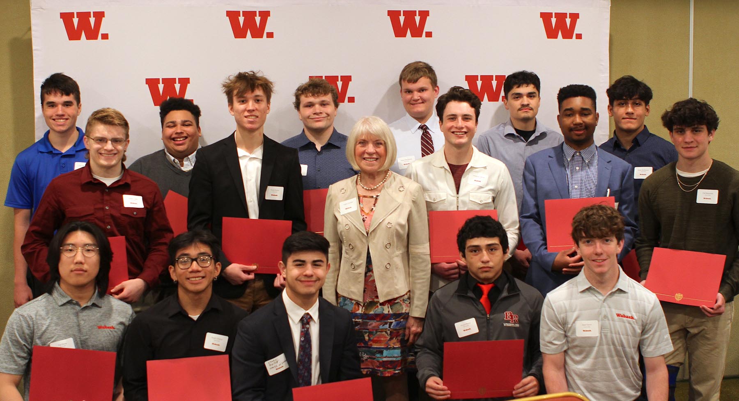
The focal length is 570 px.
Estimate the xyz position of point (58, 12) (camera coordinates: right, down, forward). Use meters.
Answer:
(-2.49, -1.51, 4.55)

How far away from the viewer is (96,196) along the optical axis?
3365 millimetres

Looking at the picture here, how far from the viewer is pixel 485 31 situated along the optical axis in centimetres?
485

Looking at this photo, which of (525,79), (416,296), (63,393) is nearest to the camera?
(63,393)

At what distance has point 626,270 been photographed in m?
3.90

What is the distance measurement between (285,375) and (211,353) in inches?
17.3

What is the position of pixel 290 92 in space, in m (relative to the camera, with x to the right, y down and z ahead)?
(-0.66, -0.90, 4.75)

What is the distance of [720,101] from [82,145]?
5477mm

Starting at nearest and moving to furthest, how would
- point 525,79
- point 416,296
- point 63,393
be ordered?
point 63,393, point 416,296, point 525,79

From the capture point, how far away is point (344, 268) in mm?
3346

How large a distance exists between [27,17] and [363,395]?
14.1ft

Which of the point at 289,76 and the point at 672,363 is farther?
the point at 289,76

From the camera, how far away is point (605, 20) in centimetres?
493

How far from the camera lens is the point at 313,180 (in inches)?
161

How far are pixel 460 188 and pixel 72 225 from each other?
89.1 inches

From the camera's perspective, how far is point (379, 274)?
10.8ft

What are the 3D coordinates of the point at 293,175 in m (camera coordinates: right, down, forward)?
(-0.49, -0.16, 3.67)

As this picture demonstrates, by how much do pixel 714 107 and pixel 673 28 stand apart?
2.72 feet

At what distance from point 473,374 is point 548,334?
1.46ft

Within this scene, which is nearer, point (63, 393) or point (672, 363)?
point (63, 393)

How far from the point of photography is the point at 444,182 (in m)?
3.67

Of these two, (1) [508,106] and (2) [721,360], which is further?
(1) [508,106]

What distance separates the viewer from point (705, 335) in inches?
141
